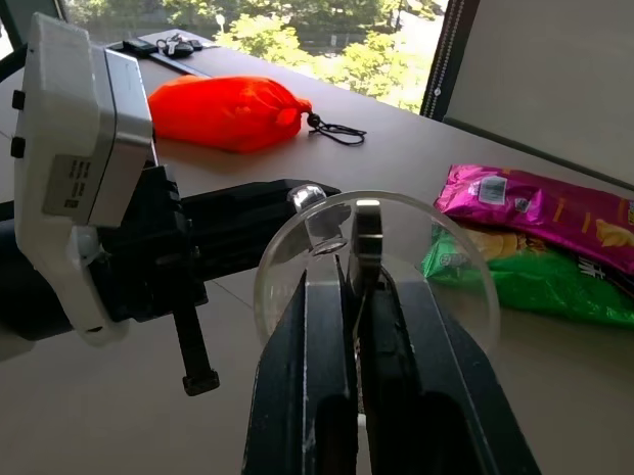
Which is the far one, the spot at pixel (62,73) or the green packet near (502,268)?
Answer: the green packet near (502,268)
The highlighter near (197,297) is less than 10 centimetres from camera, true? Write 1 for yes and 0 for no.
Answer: no highlighter in view
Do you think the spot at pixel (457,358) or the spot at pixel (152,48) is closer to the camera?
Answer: the spot at pixel (457,358)
